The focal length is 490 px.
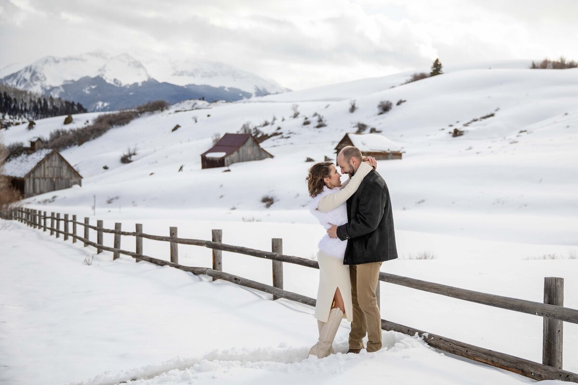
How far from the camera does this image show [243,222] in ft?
73.8

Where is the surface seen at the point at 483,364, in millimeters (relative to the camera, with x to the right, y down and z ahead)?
(2022, 1787, 5121)

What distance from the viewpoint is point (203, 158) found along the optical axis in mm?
55531

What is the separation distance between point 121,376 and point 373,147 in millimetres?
43284

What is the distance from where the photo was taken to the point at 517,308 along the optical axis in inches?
189

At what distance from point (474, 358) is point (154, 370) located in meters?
3.26

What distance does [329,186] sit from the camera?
16.6 ft

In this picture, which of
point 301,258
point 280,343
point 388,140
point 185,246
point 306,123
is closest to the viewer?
point 280,343

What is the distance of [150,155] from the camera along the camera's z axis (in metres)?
71.1

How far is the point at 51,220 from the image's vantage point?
2278cm

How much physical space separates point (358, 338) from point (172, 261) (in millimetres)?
6742

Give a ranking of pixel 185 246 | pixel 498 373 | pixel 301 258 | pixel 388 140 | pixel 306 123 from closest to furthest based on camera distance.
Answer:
pixel 498 373, pixel 301 258, pixel 185 246, pixel 388 140, pixel 306 123

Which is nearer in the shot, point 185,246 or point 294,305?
point 294,305

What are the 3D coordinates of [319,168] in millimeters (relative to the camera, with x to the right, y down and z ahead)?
(308, -244, 5039)

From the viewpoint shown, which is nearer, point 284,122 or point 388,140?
point 388,140

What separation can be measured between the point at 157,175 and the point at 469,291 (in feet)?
165

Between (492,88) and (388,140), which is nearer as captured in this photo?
(388,140)

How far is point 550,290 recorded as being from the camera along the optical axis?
15.1 ft

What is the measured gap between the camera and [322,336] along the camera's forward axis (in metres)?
5.11

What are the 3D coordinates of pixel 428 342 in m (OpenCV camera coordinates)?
(1.58, 1.70, 5.57)

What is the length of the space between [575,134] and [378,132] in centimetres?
2496

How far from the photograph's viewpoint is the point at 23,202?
50.6m

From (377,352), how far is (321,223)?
4.87 feet
